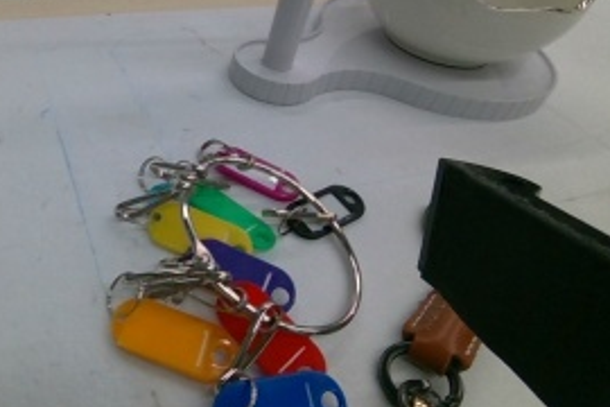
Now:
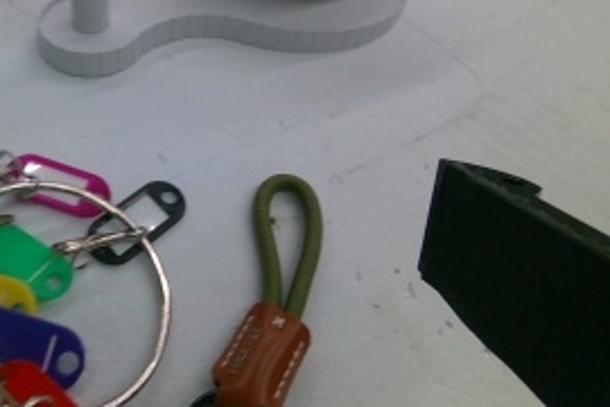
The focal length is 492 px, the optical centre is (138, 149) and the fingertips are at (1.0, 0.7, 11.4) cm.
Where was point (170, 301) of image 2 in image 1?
[359, 273]
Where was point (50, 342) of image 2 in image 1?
[267, 276]
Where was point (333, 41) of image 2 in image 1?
[484, 110]
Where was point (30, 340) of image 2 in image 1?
[251, 271]
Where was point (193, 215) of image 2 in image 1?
[370, 218]
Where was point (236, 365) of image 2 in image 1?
[429, 324]
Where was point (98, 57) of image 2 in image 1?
[286, 87]
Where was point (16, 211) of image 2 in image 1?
[224, 185]
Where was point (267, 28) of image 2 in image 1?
[427, 90]
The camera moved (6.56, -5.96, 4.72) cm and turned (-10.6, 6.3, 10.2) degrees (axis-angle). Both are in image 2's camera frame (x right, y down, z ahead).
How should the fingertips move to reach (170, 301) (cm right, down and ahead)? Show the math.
In image 1: (359, 273)
Lens distortion: small
Without the rotation = (359, 273) rotated by (10.6, -6.3, -10.2) degrees = (302, 143)
Parallax in y = 143 - 301 = -158 px
Pixels from centre = 143 - 149 = -6 px
Depth = (focal length * move down - pixels from centre * move ahead) / parallax = (492 * (-5.96) - (-6) * 4.72) / (-158) = (-2932.32 - (-28.32)) / (-158) = -2904 / (-158) = 18.4 cm
Right of the camera = (x - centre x) * depth / focal length = (170 - 138) * 18.4 / 492 = 1.2 cm
Down from the camera = (y - centre y) * depth / focal length = (301 - 149) * 18.4 / 492 = 5.7 cm
From the fingertips = (right, down, depth) - fingertips = (1.2, 5.7, 18.4) - (1.0, 0.7, 11.4) = (0.2, 5.0, 7.0) cm
Between the fingers? no
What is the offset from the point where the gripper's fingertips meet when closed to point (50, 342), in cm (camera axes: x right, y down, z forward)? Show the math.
In image 1: (267, 276)
Lens distortion: small
Without the rotation = (267, 276) rotated by (10.6, -6.3, -10.2) degrees = (220, 162)
Parallax in y = 162 - 342 = -180 px
Pixels from centre = 162 - 149 = 13 px
Depth = (focal length * move down - pixels from centre * move ahead) / parallax = (492 * (-5.96) - 13 * 4.72) / (-180) = (-2932.32 - 61.36) / (-180) = -2993.68 / (-180) = 16.6 cm
Right of the camera = (x - centre x) * depth / focal length = (50 - 138) * 16.6 / 492 = -3.0 cm
Down from the camera = (y - centre y) * depth / focal length = (342 - 149) * 16.6 / 492 = 6.5 cm
From the fingertips = (right, down, depth) - fingertips = (-3.0, 6.5, 16.6) - (1.0, 0.7, 11.4) = (-4.0, 5.8, 5.2) cm
Between the fingers? no
